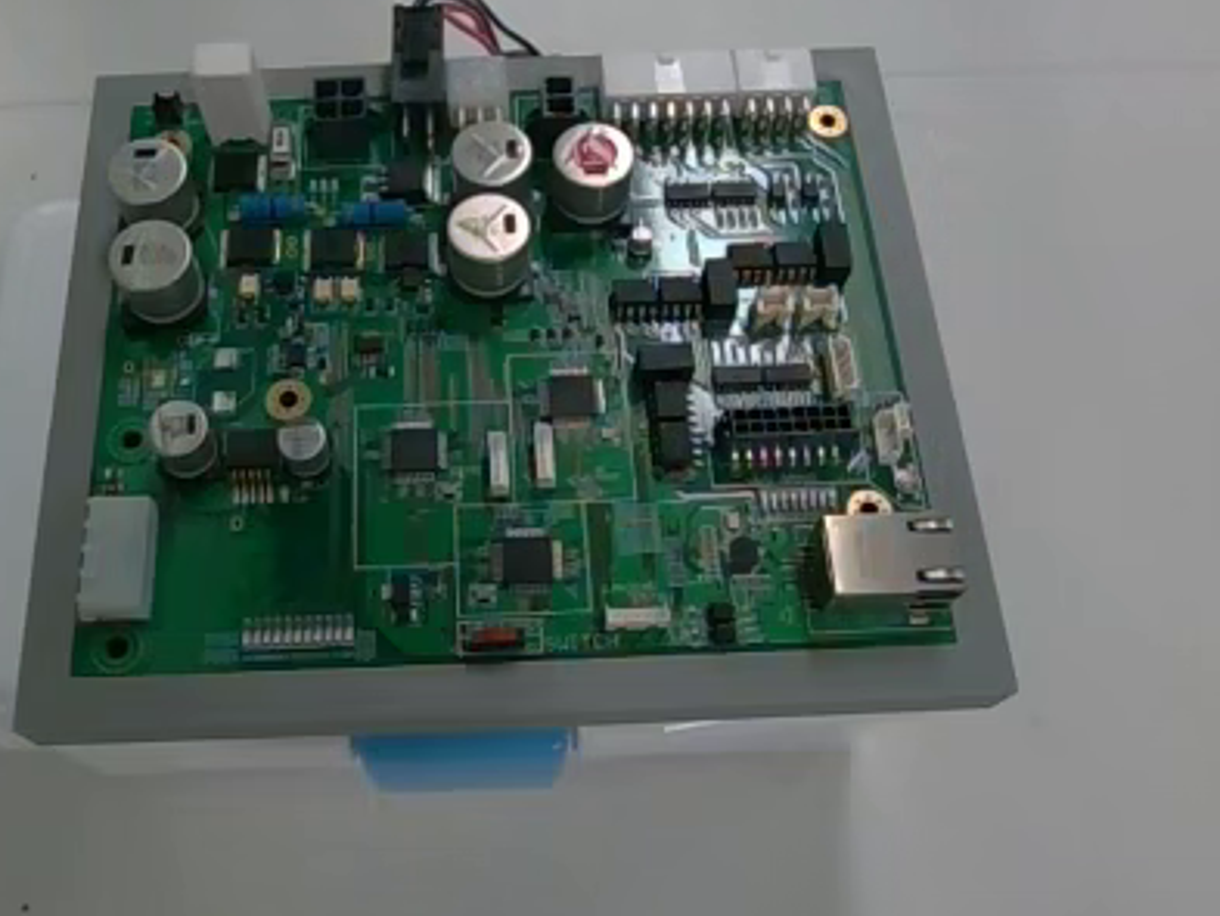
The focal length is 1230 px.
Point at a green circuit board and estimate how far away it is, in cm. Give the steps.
Position in the image: (594, 451)
Endpoints: (105, 381), (896, 350)
Span in the image = √((896 − 105)² + (381 − 350)²) = 792 px
Actual span ≈ 16.9 cm
Distance = focal length × actual span / span in the image = 1230 × 16.9 / 792 = 26.2 cm
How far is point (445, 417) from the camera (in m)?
0.256
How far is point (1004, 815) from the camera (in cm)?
35.4
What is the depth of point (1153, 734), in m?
0.363
